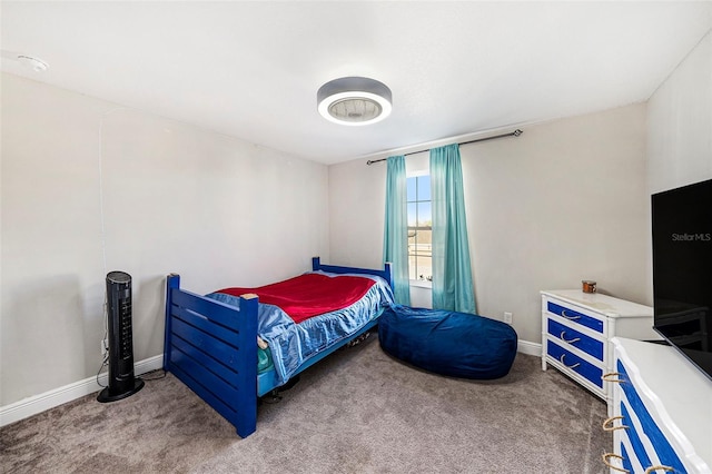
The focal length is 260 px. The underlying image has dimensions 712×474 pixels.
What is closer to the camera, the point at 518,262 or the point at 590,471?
the point at 590,471

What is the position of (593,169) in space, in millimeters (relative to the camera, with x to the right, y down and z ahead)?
(2094, -593, 2307)

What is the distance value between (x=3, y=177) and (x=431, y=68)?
2851 mm

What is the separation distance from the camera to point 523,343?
263 centimetres

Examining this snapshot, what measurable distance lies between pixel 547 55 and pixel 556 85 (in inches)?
17.5

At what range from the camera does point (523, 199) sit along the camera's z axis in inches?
103

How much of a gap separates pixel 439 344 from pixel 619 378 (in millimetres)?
1186

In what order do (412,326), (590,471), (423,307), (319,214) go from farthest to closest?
(319,214) → (423,307) → (412,326) → (590,471)

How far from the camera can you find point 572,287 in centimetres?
241

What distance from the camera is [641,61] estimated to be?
1.64 metres

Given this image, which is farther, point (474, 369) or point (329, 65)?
point (474, 369)

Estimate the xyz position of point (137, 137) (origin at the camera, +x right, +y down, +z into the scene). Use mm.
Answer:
(-1863, -849, 2230)

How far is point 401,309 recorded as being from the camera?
9.16ft

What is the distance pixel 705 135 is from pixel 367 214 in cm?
289

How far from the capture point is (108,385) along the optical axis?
6.60ft

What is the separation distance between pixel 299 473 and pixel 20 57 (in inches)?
112

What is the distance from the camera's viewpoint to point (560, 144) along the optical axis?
2434mm

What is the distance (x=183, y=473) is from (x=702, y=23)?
351 cm

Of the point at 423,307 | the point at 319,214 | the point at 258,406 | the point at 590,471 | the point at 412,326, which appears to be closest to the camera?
the point at 590,471

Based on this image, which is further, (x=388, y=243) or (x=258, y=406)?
(x=388, y=243)

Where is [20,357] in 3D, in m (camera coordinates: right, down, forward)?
(-2.24, 0.80, 1.74)

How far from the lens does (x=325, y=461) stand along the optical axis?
1420mm

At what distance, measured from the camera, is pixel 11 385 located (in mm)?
1711
